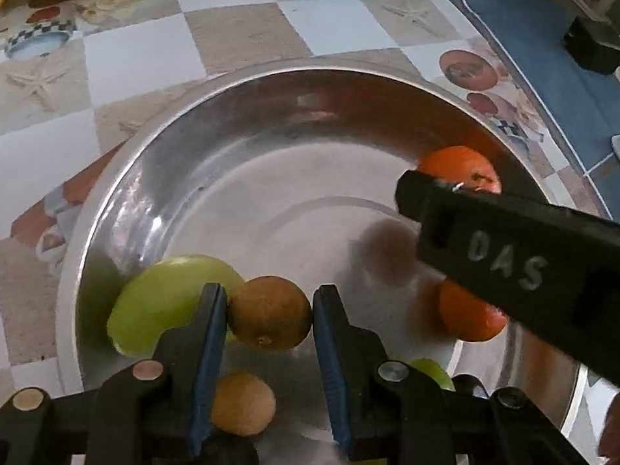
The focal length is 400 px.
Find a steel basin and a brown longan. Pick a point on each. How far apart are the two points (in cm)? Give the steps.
Steel basin: at (102, 253), depth ≈ 14.3 cm
Brown longan: at (269, 312), depth ≈ 11.1 cm
Offset in the image plane ≈ 6.5 cm
Depth offset = 14.3 − 11.1 = 3.2 cm
Total distance = √(offset in the image plane² + depth offset²) = √(6.5² + 3.2²) = 7.2 cm
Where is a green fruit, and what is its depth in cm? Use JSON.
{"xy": [161, 305], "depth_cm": 13.0}
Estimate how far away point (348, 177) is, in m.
0.198
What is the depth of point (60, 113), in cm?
19.8
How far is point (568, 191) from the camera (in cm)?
21.4
